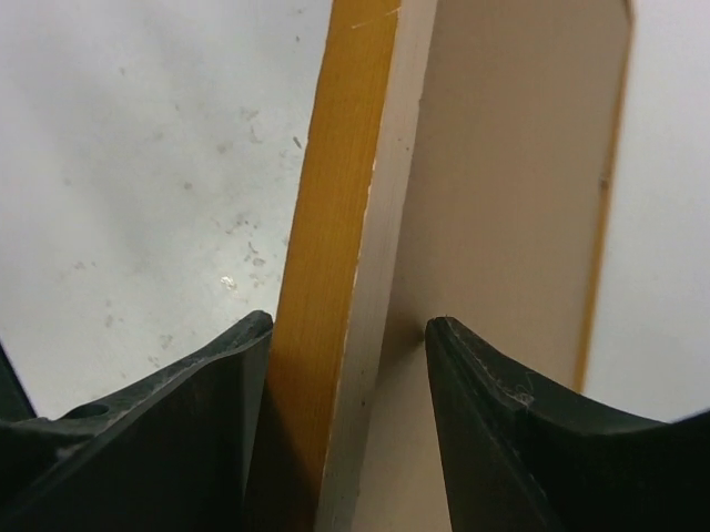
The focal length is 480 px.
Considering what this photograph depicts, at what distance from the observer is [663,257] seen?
0.374m

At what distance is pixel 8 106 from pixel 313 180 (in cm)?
52.1

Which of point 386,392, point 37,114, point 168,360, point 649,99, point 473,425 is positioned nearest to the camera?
point 473,425

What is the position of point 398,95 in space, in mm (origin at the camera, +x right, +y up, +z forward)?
(10, 40, 114)

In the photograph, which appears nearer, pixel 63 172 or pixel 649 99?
pixel 649 99

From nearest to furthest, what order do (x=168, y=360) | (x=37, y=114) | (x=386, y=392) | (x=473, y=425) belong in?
(x=473, y=425) < (x=386, y=392) < (x=168, y=360) < (x=37, y=114)

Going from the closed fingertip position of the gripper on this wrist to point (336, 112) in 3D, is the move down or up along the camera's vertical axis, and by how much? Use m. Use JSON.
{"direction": "up", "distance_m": 0.054}

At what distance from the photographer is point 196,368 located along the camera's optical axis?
0.306ft

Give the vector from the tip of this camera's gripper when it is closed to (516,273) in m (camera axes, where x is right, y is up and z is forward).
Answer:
(0.069, 0.015, 0.052)

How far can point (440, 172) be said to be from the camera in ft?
0.464

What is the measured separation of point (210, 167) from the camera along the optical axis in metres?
0.444

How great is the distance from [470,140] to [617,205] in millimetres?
281

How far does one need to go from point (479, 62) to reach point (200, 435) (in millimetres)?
142

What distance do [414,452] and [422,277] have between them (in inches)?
2.02

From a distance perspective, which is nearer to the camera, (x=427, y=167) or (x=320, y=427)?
(x=320, y=427)

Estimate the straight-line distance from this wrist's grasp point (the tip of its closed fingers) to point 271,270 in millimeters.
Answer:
286

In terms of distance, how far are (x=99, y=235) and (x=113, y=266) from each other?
0.111 ft

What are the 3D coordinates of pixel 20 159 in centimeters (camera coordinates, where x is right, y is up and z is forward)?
(-33.1, 10.6, 47.7)

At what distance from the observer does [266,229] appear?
0.430 metres

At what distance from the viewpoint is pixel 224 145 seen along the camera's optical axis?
17.43 inches

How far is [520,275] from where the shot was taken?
20.7 cm

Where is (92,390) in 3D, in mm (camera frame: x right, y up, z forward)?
(-242, -115, 445)

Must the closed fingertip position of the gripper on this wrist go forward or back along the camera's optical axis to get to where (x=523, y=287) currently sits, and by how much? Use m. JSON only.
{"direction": "forward", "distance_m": 0.060}

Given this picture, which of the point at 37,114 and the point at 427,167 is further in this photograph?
the point at 37,114

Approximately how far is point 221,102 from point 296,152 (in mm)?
89

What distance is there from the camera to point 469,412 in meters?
0.100

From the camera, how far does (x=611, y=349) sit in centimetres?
37.6
